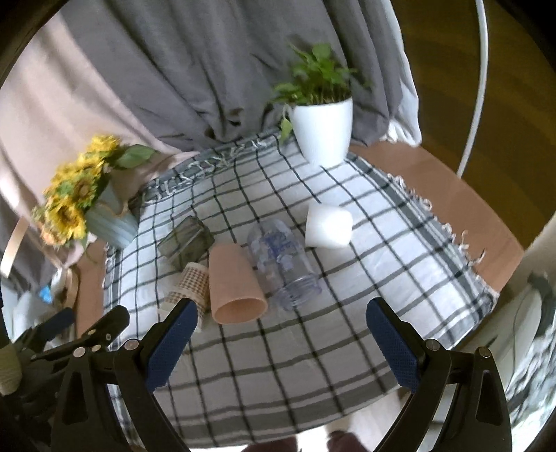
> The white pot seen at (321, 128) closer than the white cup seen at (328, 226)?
No
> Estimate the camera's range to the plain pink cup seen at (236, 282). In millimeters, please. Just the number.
261
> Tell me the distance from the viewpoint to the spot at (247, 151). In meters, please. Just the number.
0.540
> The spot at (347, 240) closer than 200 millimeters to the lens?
No
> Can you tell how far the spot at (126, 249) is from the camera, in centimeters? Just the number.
44.7
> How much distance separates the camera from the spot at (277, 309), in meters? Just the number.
0.296
